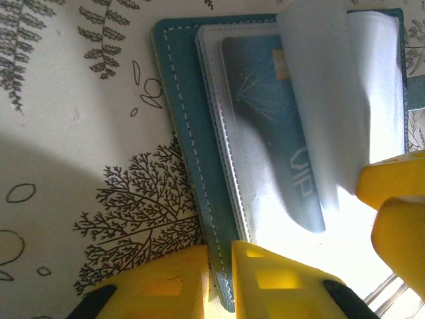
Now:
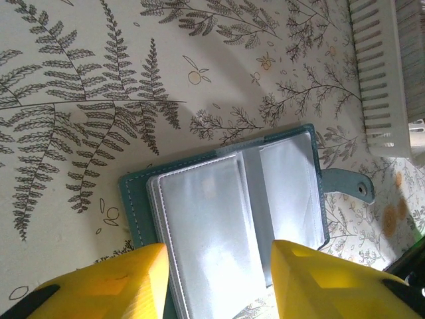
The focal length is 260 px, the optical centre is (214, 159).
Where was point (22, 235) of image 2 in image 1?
[15, 101]
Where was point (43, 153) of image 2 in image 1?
out of view
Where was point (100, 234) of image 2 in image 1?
[137, 117]
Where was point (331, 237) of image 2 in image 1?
hidden
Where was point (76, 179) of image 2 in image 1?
[93, 21]
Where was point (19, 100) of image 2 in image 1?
out of view
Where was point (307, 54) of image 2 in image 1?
out of view
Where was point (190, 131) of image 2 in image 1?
out of view
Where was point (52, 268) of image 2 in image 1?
[68, 161]
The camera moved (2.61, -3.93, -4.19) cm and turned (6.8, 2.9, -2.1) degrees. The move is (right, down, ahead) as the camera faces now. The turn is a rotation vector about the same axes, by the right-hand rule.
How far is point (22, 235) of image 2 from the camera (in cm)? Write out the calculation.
Same point in image 1: (15, 101)
Lens distortion: small
With the camera's turn undone = (15, 101) rotated by (-6.8, -2.9, 2.1) degrees = (0, 123)
Parallax in y = 123 - 235 = -112 px
Pixels from centre = 123 - 159 = -36 px
Depth = (focal length × move down - pixels from centre × move ahead) / parallax = (260 × (-3.93) - (-36) × (-4.19)) / (-112) = (-1021.8 - 150.84) / (-112) = -1172.64 / (-112) = 10.5 cm
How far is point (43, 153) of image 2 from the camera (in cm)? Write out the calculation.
Same point in image 1: out of view, so can't triangulate
Depth ≈ 10.8 cm
